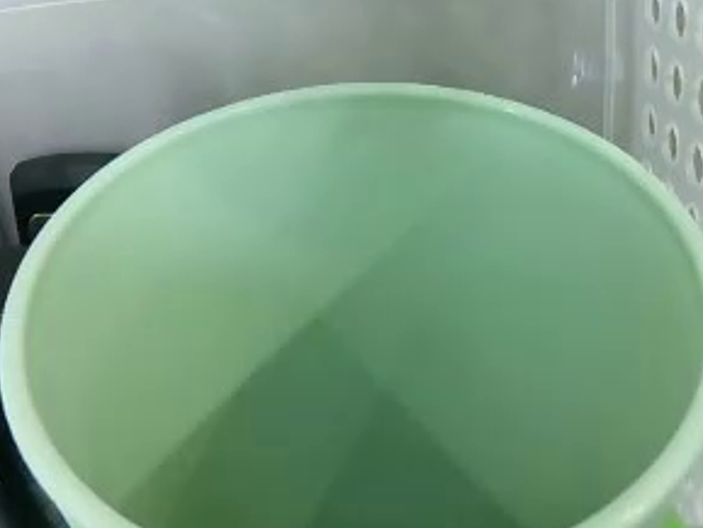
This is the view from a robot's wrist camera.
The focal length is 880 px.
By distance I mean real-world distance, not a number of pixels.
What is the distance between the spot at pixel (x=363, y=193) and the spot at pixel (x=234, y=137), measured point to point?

0.023 m

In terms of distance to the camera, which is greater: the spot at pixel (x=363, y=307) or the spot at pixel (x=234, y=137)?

The more distant is the spot at pixel (x=363, y=307).

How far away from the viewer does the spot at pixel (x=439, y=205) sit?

Somewhere near 0.134 m.

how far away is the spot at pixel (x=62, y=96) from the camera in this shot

0.180 m, roughly.

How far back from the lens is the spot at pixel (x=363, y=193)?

Roughly 0.136 m.

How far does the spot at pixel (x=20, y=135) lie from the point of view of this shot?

Maybe 0.184 m.

